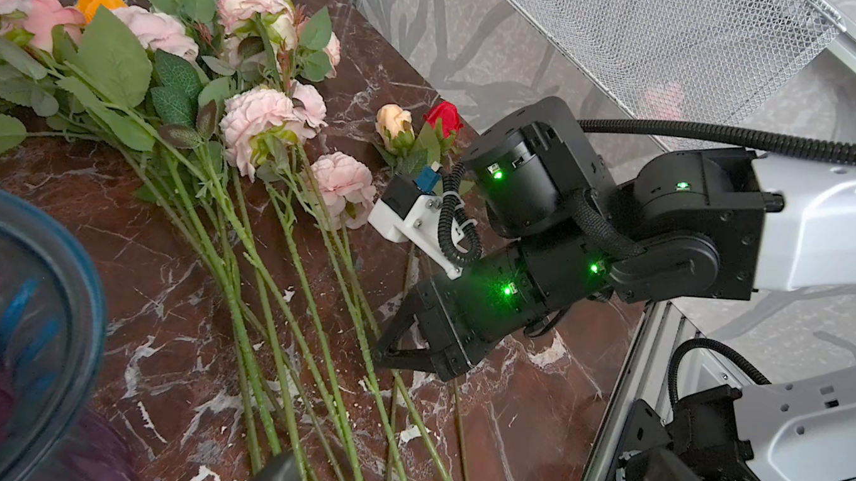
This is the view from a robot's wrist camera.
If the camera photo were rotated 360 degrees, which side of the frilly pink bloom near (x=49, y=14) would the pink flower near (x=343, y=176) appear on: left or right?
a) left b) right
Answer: b
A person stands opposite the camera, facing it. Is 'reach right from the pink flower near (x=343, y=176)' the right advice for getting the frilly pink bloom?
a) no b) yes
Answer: b
